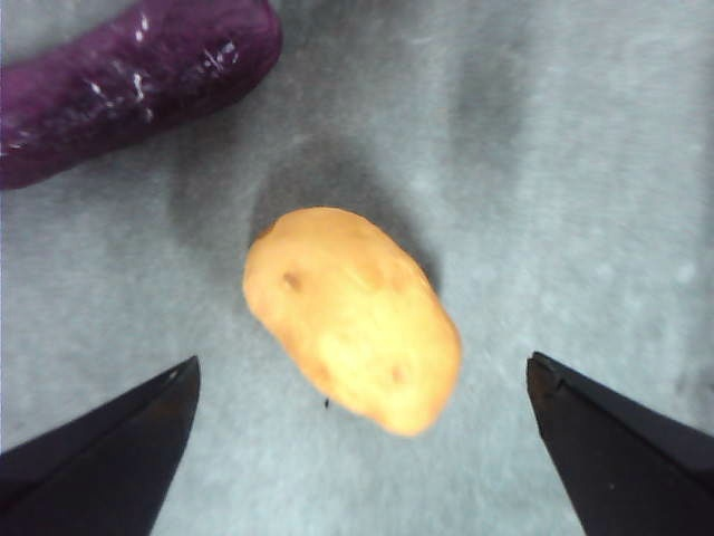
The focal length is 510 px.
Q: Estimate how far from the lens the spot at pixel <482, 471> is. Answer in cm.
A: Approximately 24.9cm.
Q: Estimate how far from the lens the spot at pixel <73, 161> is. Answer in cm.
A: Approximately 16.8cm.
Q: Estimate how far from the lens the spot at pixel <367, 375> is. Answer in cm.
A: Approximately 16.9cm.
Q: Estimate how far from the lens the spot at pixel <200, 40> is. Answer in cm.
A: Approximately 16.0cm.
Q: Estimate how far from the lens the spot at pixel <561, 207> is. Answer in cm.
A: Approximately 24.0cm.
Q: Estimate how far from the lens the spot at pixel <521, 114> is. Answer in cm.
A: Approximately 22.9cm.
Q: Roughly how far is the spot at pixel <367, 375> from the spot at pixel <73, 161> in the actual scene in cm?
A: That's roughly 12.1cm.
